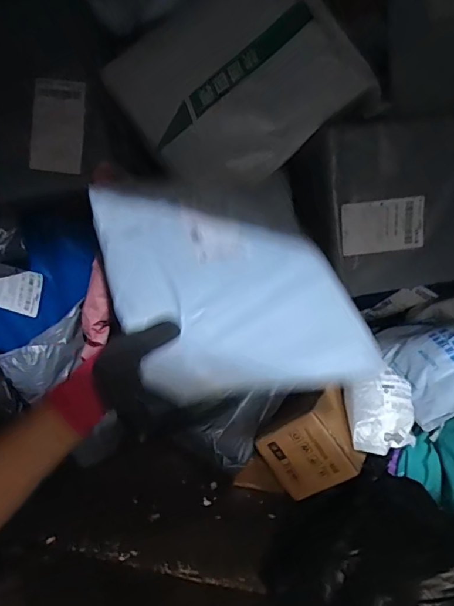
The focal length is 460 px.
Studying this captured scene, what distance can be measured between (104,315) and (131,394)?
0.445 ft

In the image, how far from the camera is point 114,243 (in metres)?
0.531

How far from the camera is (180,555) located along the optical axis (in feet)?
2.104

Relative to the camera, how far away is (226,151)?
26.79 inches

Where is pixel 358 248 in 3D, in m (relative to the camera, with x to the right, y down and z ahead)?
(0.198, -0.080, 0.718)

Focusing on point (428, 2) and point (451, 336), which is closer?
point (451, 336)

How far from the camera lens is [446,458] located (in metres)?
0.686

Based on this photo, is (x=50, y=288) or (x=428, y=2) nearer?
(x=50, y=288)

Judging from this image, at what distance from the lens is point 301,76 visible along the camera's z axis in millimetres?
678

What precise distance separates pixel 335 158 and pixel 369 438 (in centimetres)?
39.2

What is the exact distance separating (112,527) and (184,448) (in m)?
0.168

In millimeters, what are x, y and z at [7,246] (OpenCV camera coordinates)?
(-347, -88, 717)

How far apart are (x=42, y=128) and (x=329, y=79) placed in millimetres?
429

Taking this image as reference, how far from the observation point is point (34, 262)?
74.2cm

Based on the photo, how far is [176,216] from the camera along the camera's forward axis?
0.596 m

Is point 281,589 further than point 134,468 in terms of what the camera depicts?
No

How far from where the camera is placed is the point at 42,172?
68.6 cm

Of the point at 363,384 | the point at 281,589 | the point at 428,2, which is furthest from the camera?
the point at 428,2

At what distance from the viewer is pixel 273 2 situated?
77.5cm

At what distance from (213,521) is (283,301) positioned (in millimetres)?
392

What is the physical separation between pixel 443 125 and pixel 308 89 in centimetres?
21.9

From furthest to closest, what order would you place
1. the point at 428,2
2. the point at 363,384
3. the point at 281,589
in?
the point at 428,2 > the point at 363,384 > the point at 281,589

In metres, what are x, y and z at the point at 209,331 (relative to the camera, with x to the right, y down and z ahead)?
(-0.018, 0.030, 0.462)
